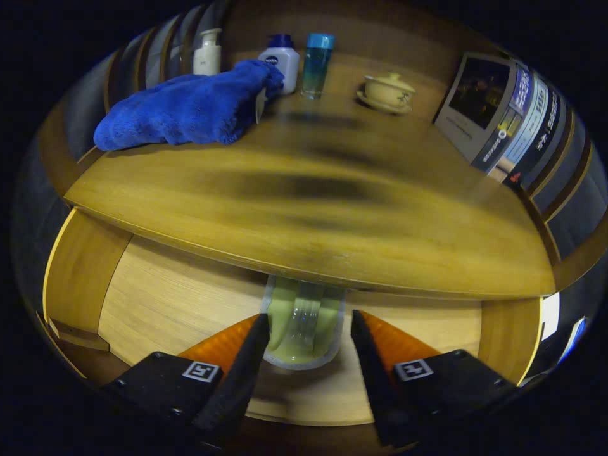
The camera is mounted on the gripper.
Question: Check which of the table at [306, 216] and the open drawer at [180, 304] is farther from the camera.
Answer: From the camera's viewpoint, the farther of the table at [306, 216] and the open drawer at [180, 304] is the open drawer.

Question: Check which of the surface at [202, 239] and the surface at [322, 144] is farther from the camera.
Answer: From the camera's viewpoint, the farther of the surface at [202, 239] and the surface at [322, 144] is the surface at [322, 144].

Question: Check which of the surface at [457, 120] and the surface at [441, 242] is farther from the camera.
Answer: From the camera's viewpoint, the farther of the surface at [457, 120] and the surface at [441, 242] is the surface at [457, 120].

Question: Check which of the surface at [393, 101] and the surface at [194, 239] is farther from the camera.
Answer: From the camera's viewpoint, the farther of the surface at [393, 101] and the surface at [194, 239] is the surface at [393, 101].

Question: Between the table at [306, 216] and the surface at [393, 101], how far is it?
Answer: The surface at [393, 101] and the table at [306, 216] are 0.285 meters apart.

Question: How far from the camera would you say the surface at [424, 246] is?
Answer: Along the camera's viewing axis, the surface at [424, 246] is 0.093 meters out.

